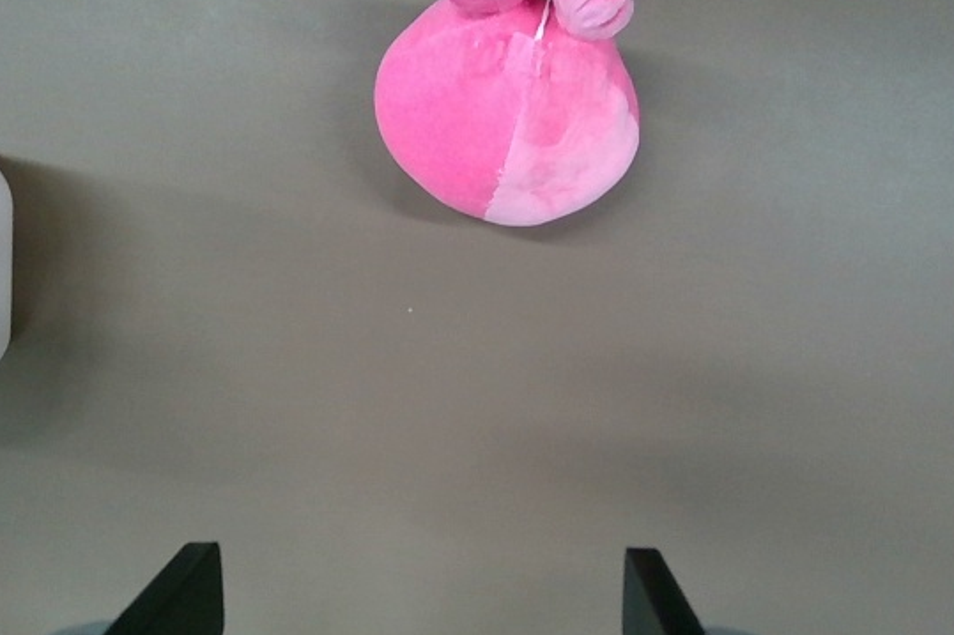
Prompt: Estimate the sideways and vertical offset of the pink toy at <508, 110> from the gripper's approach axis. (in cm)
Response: Right 3.4 cm and up 15.4 cm

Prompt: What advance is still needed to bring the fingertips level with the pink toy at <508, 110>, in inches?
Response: 10.7 in

